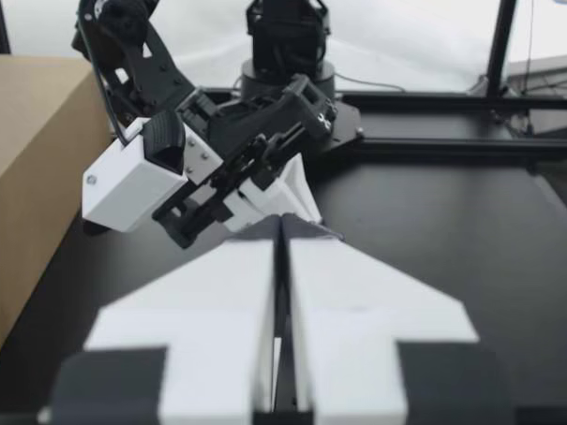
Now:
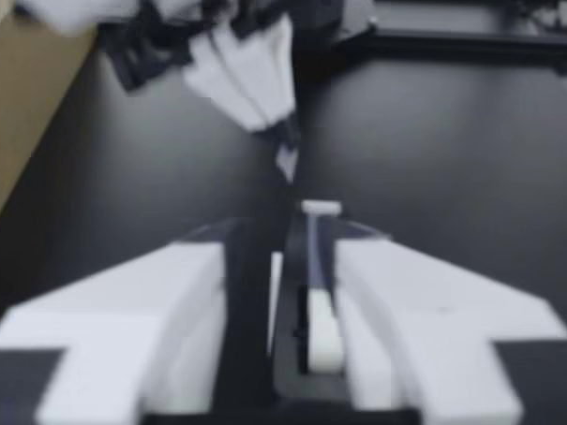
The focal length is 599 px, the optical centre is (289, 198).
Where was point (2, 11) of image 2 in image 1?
[33, 130]
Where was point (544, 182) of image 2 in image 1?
[524, 267]
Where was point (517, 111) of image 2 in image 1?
[496, 206]
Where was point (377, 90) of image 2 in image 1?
[367, 191]
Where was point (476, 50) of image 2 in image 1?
[456, 153]
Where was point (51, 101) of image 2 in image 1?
[70, 209]
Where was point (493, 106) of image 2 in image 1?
[474, 202]
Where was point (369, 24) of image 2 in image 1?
[357, 134]
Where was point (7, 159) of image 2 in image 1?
[30, 260]
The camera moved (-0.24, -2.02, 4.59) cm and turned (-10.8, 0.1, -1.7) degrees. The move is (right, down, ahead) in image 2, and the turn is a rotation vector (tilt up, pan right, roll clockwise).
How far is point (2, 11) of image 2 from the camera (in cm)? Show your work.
In image 1: (33, 130)
Lens distortion: small
With the camera's turn undone = (33, 130) rotated by (10.8, -0.1, 1.7) degrees = (25, 4)
Shift in x = 25 - 2 = 23 px
Pixels from centre = 25 - 289 = -264 px
Depth = (focal length * move right - pixels from centre * move ahead) / shift = (599 * (-0.24) - (-264) * 4.59) / 23 = (-143.76 - (-1211.76)) / 23 = 1068 / 23 = 46.4 cm
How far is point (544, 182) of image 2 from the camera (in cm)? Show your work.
In image 1: (524, 267)
Lens distortion: small
With the camera's turn undone = (524, 267) rotated by (10.8, -0.1, 1.7) degrees = (521, 161)
Shift in x = 521 - 544 = -23 px
Pixels from centre = 521 - 289 = 232 px
Depth = (focal length * move right - pixels from centre * move ahead) / shift = (599 * (-0.24) - 232 * 4.59) / (-23) = (-143.76 - 1064.88) / (-23) = -1208.64 / (-23) = 52.5 cm
